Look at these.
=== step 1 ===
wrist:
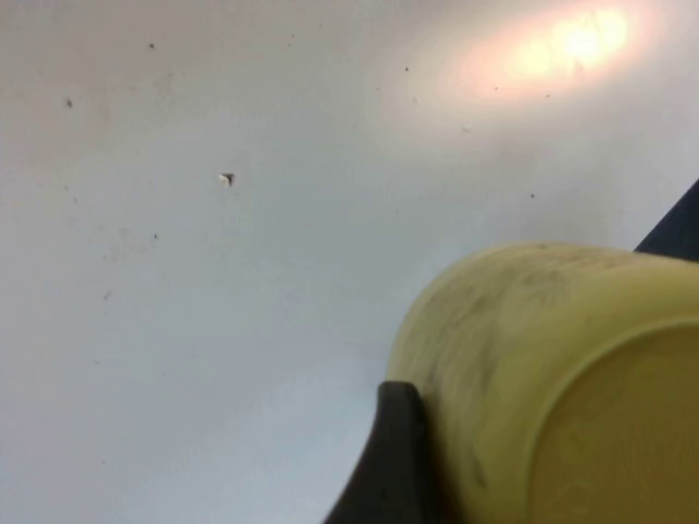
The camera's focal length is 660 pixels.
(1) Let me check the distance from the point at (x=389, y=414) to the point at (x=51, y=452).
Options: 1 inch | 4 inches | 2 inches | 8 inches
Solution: 8 inches
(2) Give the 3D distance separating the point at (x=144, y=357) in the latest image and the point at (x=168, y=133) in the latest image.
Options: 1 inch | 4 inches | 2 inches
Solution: 4 inches
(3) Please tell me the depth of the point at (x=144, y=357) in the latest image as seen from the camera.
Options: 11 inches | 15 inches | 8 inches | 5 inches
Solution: 11 inches
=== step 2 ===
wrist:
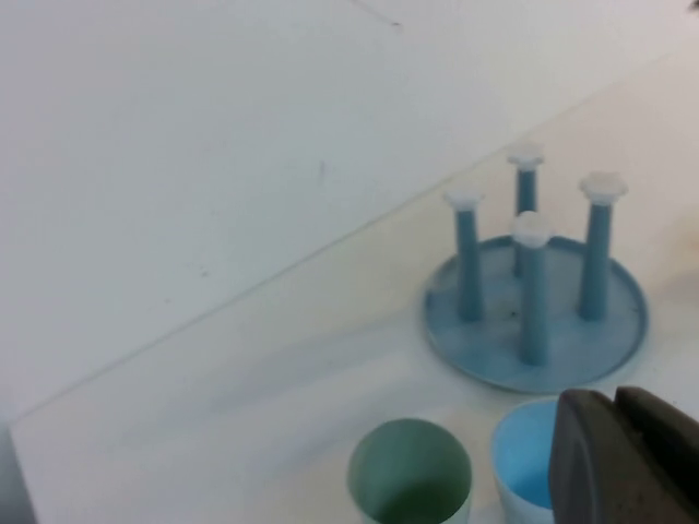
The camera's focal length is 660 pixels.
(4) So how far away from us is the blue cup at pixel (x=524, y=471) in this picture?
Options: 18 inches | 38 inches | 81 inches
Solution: 18 inches
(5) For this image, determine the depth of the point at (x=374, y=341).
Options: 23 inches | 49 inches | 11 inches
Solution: 23 inches
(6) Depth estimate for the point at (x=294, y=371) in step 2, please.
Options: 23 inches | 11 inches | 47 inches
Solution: 23 inches
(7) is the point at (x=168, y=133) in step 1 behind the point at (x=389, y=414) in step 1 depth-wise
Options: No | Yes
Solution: Yes
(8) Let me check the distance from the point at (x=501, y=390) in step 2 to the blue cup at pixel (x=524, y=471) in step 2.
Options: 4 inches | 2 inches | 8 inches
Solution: 4 inches
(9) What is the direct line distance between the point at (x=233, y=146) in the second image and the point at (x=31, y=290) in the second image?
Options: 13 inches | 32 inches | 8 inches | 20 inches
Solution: 8 inches
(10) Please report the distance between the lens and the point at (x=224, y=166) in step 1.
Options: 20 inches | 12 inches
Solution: 12 inches
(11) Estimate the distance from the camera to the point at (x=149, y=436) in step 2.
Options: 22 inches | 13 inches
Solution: 22 inches
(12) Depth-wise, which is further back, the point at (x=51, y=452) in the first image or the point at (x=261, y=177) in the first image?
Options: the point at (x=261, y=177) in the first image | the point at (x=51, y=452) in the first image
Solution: the point at (x=261, y=177) in the first image
